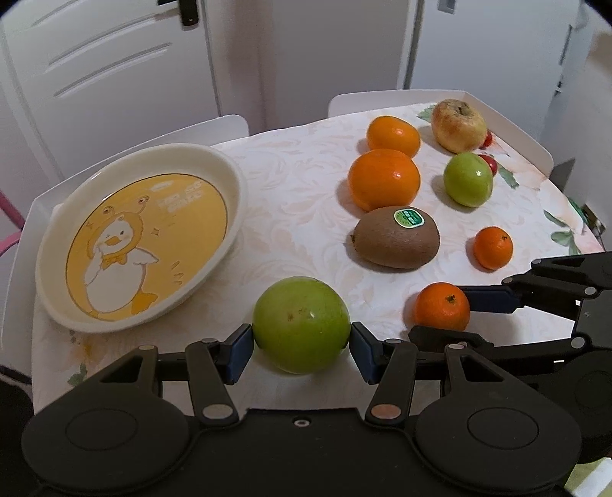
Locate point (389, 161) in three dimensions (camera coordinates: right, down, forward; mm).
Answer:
(70, -84, 210)

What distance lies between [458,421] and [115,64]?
1214 millimetres

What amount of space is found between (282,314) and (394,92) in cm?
35.9

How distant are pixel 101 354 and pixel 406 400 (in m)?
0.202

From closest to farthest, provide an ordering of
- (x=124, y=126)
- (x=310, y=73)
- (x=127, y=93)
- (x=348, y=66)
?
(x=348, y=66)
(x=310, y=73)
(x=127, y=93)
(x=124, y=126)

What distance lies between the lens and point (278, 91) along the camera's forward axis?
0.902m

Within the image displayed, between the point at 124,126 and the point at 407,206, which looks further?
the point at 124,126

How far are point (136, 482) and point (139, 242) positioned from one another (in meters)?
0.220

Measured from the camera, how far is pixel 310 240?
0.223m

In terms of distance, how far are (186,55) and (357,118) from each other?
0.897 metres

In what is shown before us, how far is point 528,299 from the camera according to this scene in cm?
13.2

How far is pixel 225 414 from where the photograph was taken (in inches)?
2.38

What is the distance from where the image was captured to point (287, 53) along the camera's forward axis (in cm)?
70.5

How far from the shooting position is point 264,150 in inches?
11.48

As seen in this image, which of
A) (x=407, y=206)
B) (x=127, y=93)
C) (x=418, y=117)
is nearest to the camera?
(x=407, y=206)

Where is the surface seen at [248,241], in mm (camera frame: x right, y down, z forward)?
(-42, -20, 223)

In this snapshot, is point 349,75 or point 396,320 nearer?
point 396,320

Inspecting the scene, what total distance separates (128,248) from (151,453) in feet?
0.700

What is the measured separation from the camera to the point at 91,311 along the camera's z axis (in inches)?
6.94

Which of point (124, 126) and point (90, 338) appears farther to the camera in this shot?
point (124, 126)

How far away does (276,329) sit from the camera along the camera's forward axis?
0.434ft

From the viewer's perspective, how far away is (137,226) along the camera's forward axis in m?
0.227

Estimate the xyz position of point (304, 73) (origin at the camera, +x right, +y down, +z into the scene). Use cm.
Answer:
(0.6, -54.4, 67.8)
